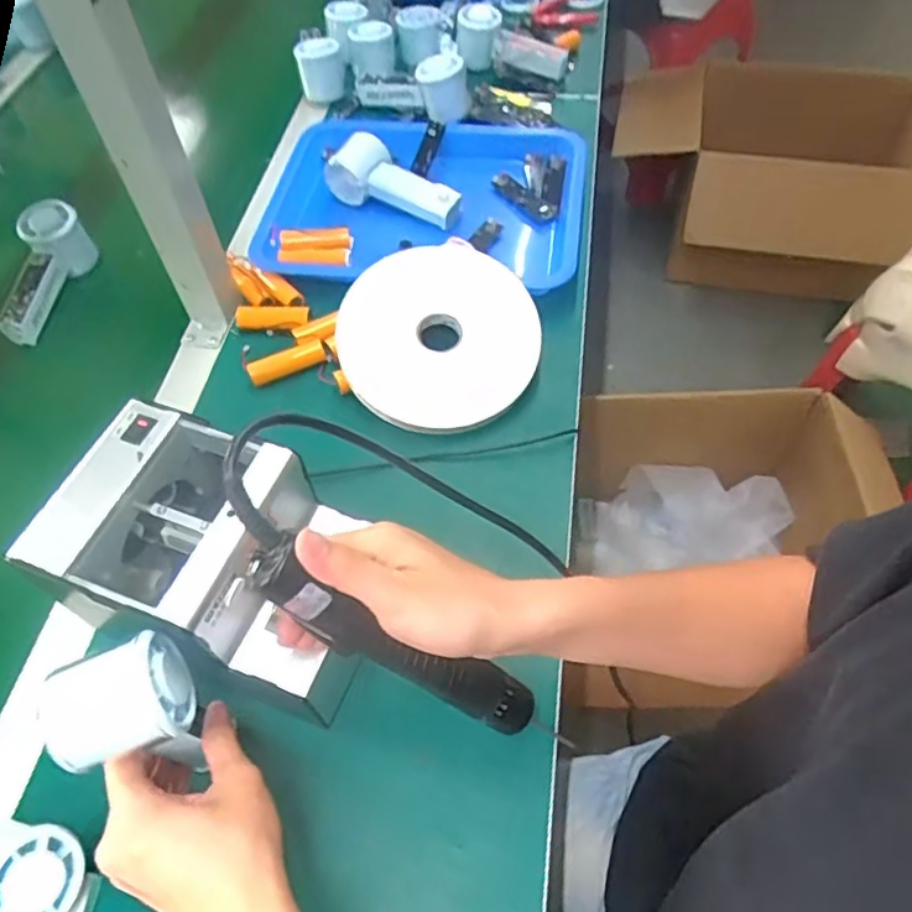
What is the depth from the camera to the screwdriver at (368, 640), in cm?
38.7
